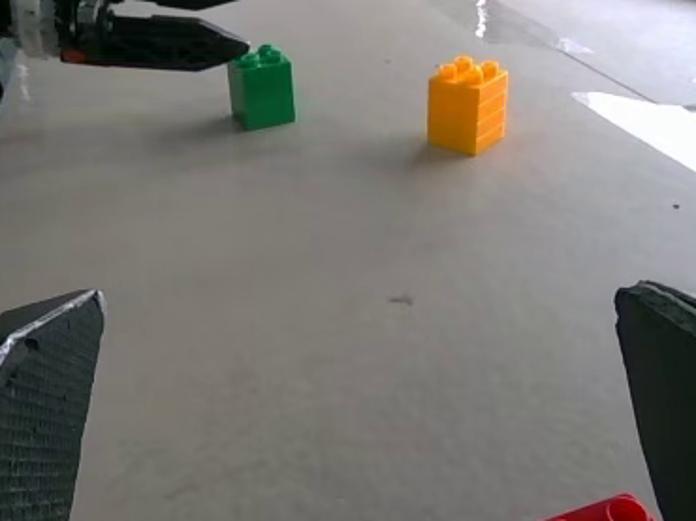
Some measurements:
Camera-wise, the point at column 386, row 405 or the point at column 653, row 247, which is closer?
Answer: The point at column 386, row 405.
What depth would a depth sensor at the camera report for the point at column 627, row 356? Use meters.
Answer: 0.102 m.
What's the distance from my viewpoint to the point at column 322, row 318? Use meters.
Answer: 0.276 m.
